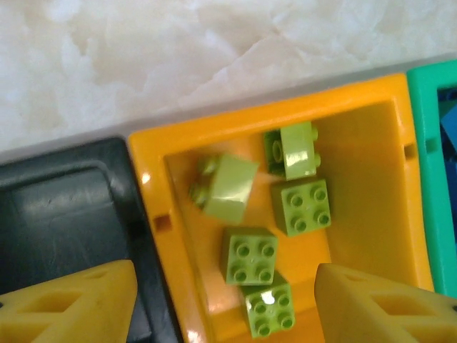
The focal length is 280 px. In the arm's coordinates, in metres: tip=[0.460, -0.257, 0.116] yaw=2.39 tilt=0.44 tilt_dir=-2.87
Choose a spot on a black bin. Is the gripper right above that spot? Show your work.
Black bin: pixel (64, 207)
Where the gripper would land: (191, 214)
Gap right in the image ≈ -0.077 m
Gap up in the image ≈ 0.006 m
Image right, in the arm's axes = (cos(yaw), sin(yaw)) = (cos(2.39), sin(2.39)) = (-0.731, 0.683)
Image up, in the arm's axes = (-sin(yaw), cos(yaw)) = (-0.683, -0.731)
Move = gap right · image right + gap up · image up = -0.077 · (-0.731, 0.683) + 0.006 · (-0.683, -0.731) = (0.052, -0.057) m
New position = tip + move = (0.460, -0.257) + (0.052, -0.057) = (0.512, -0.314) m
Distance to move = √(0.052² + (-0.057)²) = 0.077 m
Lined up (within 0.02 m)? 0.077 ≥ 0.02, so no
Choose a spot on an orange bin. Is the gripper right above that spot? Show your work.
Orange bin: pixel (146, 153)
Where the gripper would land: (191, 214)
Gap right in the image ≈ -0.026 m
Gap up in the image ≈ 0.040 m
Image right, in the arm's axes = (cos(yaw), sin(yaw)) = (cos(2.39), sin(2.39)) = (-0.731, 0.683)
Image up, in the arm's axes = (-sin(yaw), cos(yaw)) = (-0.683, -0.731)
Move = gap right · image right + gap up · image up = -0.026 · (-0.731, 0.683) + 0.040 · (-0.683, -0.731) = (-0.008, -0.047) m
New position = tip + move = (0.460, -0.257) + (-0.008, -0.047) = (0.452, -0.304) m
Distance to move = √((-0.008)² + (-0.047)²) = 0.048 m
Lined up (within 0.02 m)? 0.048 ≥ 0.02, so no
